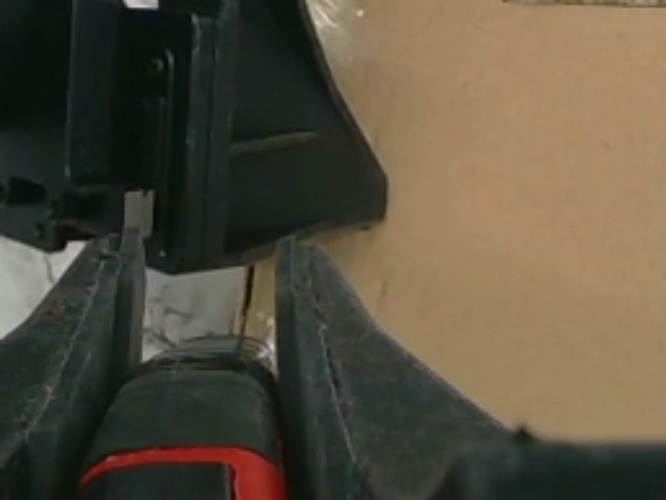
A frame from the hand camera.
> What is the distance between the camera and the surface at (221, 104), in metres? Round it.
about 0.19 m
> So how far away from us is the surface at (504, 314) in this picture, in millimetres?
about 257 mm
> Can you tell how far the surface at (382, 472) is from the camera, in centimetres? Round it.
about 7 cm
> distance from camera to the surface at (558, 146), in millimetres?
about 267 mm
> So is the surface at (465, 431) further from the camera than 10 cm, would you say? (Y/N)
N
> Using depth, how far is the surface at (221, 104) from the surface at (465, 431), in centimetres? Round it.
about 12 cm
